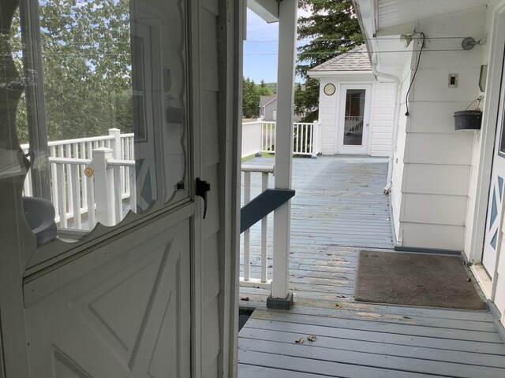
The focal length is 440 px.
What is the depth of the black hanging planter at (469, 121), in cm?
360.4
